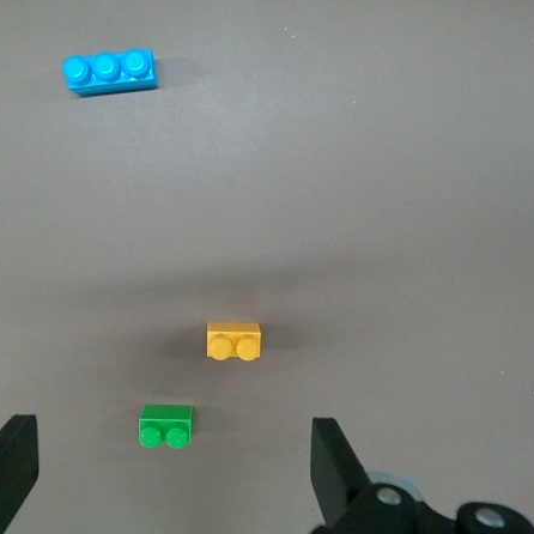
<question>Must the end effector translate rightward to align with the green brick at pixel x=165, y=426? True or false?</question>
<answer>false</answer>
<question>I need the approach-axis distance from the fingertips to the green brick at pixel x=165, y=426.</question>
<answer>38.5 cm</answer>
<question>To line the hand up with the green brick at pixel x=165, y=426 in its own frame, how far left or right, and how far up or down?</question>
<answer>3.9 cm to the left / 18.6 cm down</answer>
